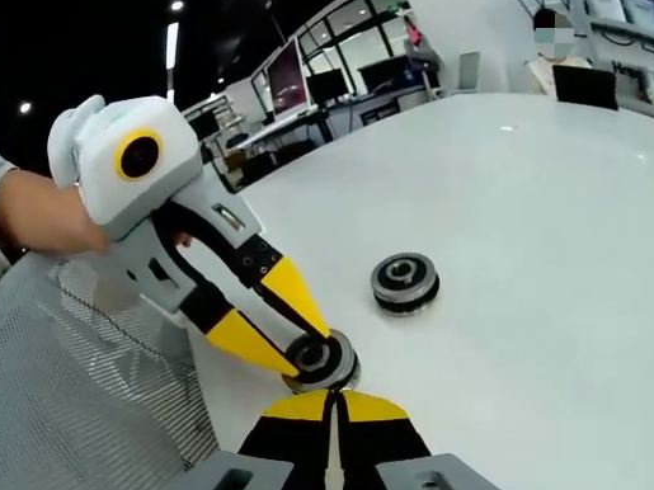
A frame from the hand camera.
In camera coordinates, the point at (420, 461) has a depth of 2.0 inches.
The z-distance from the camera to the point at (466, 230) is 8.0 inches.
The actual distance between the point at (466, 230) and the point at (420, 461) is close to 7.5 inches.
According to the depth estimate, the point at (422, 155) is 15.2 inches from the camera.
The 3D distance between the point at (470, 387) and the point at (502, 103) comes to 32.6 inches.
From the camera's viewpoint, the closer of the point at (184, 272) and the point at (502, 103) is the point at (184, 272).
